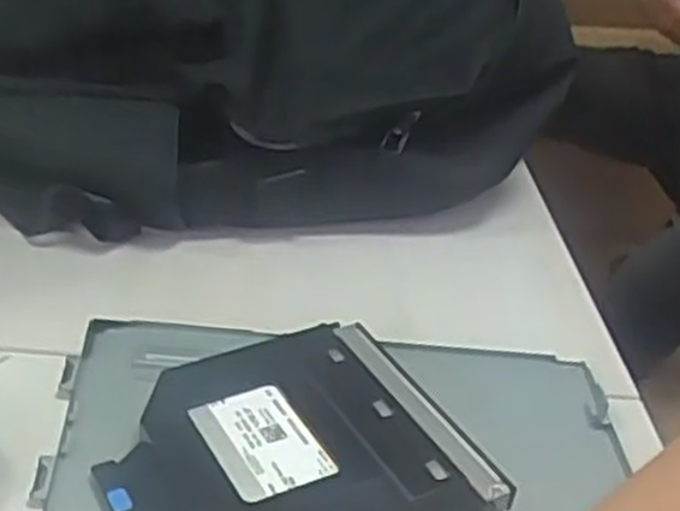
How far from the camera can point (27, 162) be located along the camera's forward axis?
51.8 centimetres

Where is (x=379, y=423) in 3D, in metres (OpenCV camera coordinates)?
(0.017, 0.076, 0.408)

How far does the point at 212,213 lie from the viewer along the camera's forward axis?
1.831 ft

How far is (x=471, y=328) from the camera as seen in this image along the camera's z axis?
0.600 meters

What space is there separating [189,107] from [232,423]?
0.208 m

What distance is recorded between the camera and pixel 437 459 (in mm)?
391

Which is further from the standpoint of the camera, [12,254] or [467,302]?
[467,302]

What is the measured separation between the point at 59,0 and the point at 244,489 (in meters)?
0.314

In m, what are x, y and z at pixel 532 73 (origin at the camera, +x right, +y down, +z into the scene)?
(0.121, -0.113, 0.616)

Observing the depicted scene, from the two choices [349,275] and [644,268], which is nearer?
[349,275]

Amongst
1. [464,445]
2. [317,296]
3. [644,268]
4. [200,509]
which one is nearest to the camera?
[200,509]

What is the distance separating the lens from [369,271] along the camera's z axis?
1.947 feet

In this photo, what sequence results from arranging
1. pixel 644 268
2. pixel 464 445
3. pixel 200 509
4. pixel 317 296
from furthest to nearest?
pixel 644 268 → pixel 317 296 → pixel 464 445 → pixel 200 509

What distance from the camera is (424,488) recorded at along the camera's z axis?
37.8 centimetres

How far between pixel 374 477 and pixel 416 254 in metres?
0.243

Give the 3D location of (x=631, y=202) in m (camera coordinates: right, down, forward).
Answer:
(0.495, -0.084, 1.646)

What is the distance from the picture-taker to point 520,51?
0.609 meters

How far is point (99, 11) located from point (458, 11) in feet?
0.797

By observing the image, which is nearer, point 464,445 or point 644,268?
point 464,445

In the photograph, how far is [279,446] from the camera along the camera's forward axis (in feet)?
1.285

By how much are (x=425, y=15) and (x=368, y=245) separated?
162mm

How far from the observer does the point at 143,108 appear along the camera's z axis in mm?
538

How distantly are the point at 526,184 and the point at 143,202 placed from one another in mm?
258
